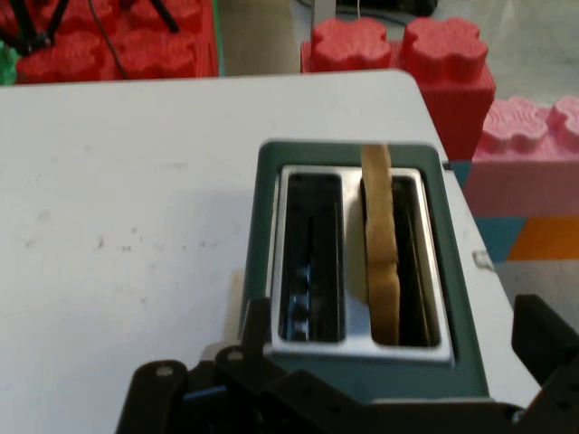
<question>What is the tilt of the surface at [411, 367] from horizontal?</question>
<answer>2 degrees.</answer>
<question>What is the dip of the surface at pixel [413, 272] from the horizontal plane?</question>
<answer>82 degrees.</answer>
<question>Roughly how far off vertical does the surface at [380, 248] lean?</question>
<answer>21 degrees.</answer>
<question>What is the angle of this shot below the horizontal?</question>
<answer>48 degrees.</answer>
